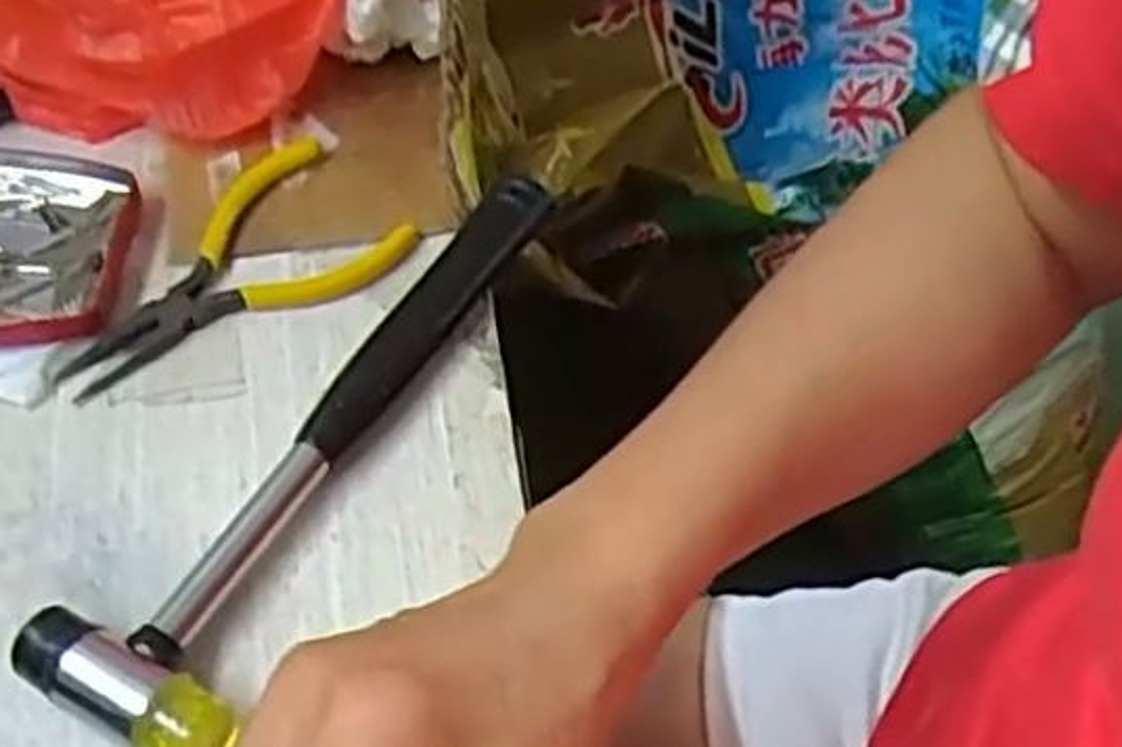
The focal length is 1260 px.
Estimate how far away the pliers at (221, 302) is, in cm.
42.6
